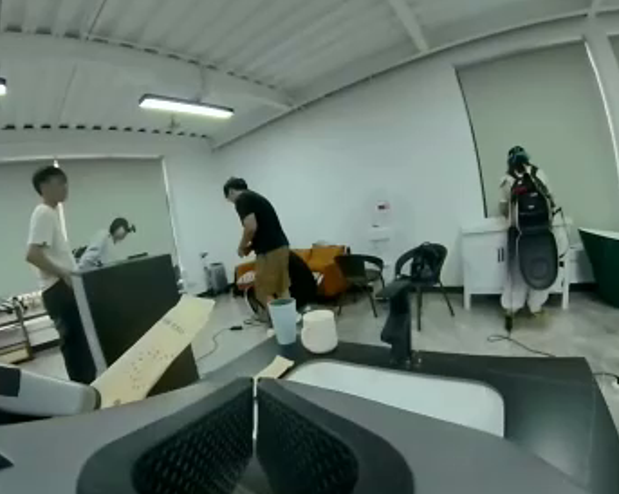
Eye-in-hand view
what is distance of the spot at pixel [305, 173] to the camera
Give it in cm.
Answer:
378.7 centimetres
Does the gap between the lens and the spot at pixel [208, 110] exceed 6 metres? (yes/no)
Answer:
No
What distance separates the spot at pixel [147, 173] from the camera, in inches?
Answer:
152.3 inches
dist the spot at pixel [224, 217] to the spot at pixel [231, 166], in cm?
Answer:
96.7 centimetres
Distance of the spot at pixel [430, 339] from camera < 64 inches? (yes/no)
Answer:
No
